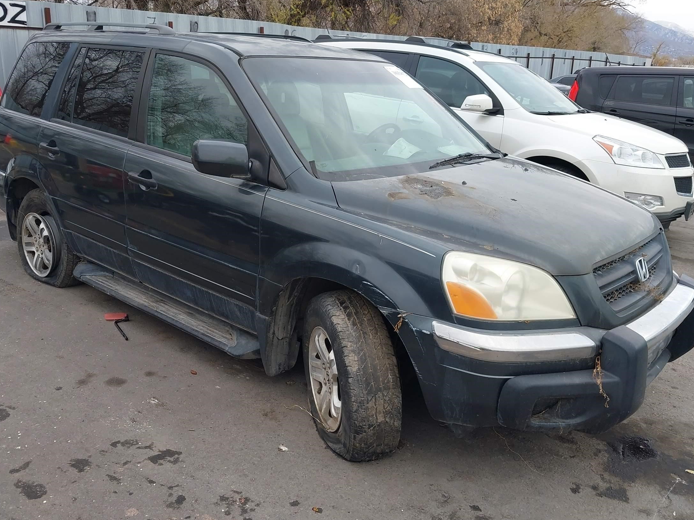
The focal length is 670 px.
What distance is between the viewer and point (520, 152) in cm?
676

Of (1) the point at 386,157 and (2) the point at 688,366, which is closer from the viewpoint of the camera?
(1) the point at 386,157

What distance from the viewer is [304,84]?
3.66 m

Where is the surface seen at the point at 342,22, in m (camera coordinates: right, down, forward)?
(-0.17, -8.31, 23.34)

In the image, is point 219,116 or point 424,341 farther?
point 219,116

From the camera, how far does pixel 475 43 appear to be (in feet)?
63.4

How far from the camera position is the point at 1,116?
517 centimetres

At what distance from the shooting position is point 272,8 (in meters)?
19.7

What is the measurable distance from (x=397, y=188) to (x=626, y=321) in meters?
1.17

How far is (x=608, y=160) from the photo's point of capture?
21.1ft

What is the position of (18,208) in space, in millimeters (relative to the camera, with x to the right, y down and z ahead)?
(-2579, -402, 5259)

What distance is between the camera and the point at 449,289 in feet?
8.68

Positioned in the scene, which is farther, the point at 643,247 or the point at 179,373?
the point at 179,373

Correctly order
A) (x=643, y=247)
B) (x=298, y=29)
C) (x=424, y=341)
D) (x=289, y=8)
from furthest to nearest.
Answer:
1. (x=289, y=8)
2. (x=298, y=29)
3. (x=643, y=247)
4. (x=424, y=341)

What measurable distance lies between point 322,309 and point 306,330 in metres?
0.22

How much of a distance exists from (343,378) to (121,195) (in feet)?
6.45

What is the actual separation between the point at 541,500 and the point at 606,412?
1.72 ft

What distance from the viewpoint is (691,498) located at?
2949 millimetres

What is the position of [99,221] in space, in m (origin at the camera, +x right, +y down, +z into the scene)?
(-1.58, -0.25, 4.29)

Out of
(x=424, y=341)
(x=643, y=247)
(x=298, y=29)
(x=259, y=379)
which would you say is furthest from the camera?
(x=298, y=29)

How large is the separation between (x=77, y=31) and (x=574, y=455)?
14.0 ft

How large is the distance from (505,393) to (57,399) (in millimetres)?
2344

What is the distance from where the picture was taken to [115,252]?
4275 millimetres
